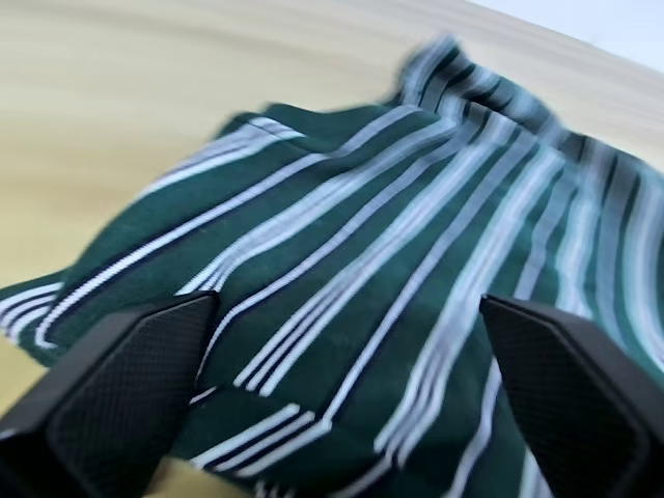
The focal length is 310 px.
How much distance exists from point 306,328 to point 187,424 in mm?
43

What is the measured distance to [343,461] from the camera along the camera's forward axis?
0.092 meters

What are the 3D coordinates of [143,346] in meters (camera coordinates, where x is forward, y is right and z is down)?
(0.066, -0.041, 0.016)

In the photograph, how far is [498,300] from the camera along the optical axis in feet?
0.294

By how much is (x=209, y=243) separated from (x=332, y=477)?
0.281ft

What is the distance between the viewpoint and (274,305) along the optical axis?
0.351 feet

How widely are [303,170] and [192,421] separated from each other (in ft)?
0.366

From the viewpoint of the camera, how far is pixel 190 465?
3.22 inches

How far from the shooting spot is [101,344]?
2.37 inches

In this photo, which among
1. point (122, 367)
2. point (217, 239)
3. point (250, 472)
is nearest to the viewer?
point (122, 367)

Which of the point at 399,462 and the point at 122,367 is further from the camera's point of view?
the point at 399,462

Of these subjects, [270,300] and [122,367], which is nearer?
[122,367]

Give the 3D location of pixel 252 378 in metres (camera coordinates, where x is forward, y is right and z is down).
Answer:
(0.095, -0.026, 0.033)

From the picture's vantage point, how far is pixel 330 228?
133 millimetres

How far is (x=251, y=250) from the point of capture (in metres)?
0.117

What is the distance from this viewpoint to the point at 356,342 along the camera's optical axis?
0.356 feet

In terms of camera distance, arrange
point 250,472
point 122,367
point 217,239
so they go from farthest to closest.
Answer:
point 217,239, point 250,472, point 122,367

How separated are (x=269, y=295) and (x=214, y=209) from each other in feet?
0.143

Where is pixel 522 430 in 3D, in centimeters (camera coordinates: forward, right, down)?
(8.0, 4.7, 4.1)

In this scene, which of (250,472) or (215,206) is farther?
(215,206)

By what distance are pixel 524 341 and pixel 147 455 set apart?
0.089 meters

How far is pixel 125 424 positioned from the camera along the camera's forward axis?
6.1 cm

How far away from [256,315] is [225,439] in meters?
0.036
